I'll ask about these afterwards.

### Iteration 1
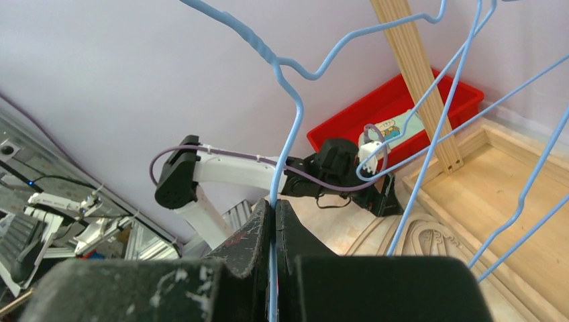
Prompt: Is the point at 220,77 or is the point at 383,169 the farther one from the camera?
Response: The point at 220,77.

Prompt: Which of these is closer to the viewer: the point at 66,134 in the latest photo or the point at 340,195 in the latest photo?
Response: The point at 340,195 in the latest photo.


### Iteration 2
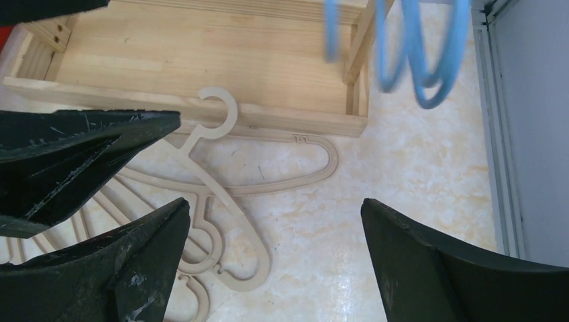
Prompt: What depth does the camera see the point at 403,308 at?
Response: About 10.0 cm.

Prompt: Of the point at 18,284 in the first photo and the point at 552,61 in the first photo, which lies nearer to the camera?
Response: The point at 552,61 in the first photo.


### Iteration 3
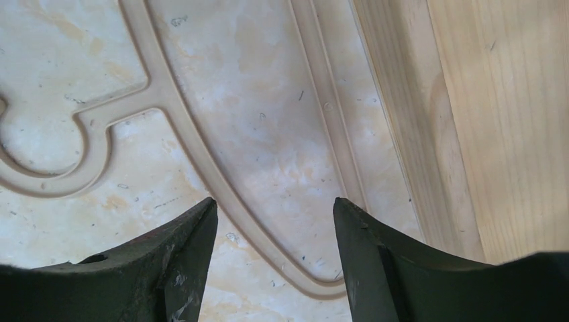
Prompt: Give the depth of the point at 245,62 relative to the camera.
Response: About 19.1 cm.

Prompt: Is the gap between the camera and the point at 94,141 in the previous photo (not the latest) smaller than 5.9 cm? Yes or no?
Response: No.

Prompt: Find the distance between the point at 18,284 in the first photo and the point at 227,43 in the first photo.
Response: About 78.7 cm.

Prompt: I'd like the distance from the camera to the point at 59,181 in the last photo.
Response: About 19.2 cm.

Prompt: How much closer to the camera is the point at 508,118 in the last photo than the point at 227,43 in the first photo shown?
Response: 55.2 cm.

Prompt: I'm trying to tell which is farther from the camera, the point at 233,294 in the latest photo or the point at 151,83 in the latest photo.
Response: The point at 233,294 in the latest photo.

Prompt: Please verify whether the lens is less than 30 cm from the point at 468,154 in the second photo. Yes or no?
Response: No.

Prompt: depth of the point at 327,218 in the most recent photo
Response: About 23.6 cm.

